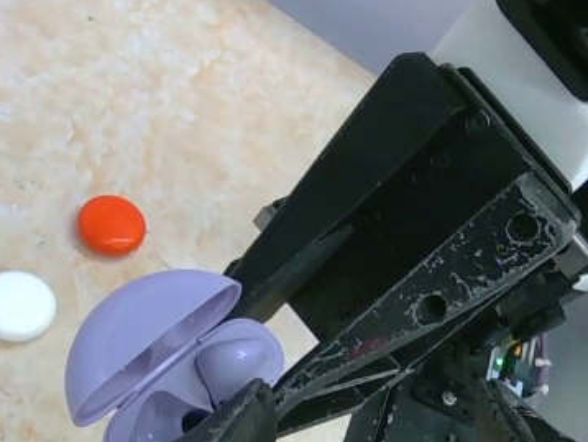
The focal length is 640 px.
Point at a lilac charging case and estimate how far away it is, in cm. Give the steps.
Location: (158, 360)
Edge pixels: (70, 408), (222, 320)
Size in pixels = sqrt((222 - 70)^2 + (408 - 320)^2) = 176 px
Actual size ≈ 4.1 cm
Distance from the camera = focal length * actual size / size in pixels = 640 * 4.1 / 176 = 14.9 cm
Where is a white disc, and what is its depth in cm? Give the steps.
Location: (15, 304)
Edge pixels: (14, 271), (14, 340)
Size in pixels = 340 - 271 = 69 px
Actual size ≈ 4.7 cm
Distance from the camera = focal length * actual size / size in pixels = 640 * 4.7 / 69 = 43.6 cm
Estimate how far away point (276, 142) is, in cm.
61.7
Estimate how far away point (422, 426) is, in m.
0.560
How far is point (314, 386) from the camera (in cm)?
17.3
